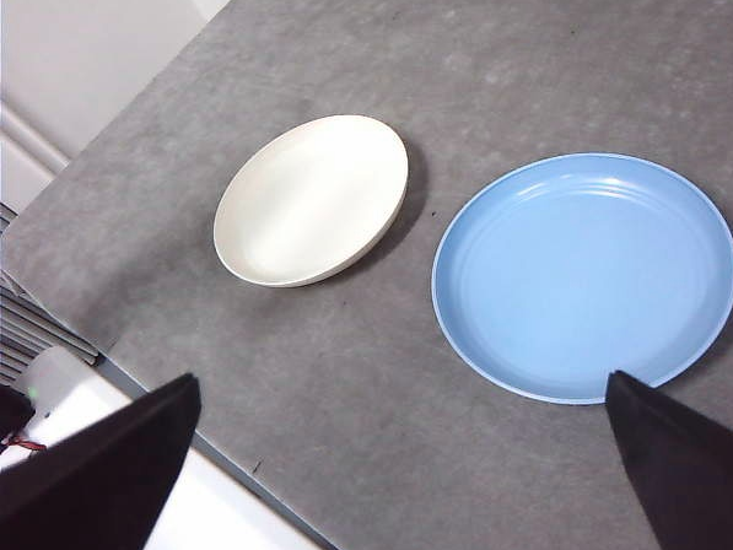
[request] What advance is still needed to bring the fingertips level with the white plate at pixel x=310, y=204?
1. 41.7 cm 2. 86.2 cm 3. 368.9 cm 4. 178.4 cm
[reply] 1.
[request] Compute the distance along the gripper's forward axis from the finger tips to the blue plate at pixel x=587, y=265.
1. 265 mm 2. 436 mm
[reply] 1.
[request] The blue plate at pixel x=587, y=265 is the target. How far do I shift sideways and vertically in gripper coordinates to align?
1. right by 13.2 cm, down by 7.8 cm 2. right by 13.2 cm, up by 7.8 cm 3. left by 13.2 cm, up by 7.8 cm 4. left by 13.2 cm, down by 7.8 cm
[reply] 1.
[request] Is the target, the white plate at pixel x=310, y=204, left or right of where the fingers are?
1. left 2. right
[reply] 1.
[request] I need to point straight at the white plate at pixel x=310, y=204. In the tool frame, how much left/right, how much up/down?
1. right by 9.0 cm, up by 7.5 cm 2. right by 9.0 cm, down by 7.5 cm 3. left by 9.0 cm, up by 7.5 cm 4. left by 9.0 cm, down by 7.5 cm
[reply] 4.
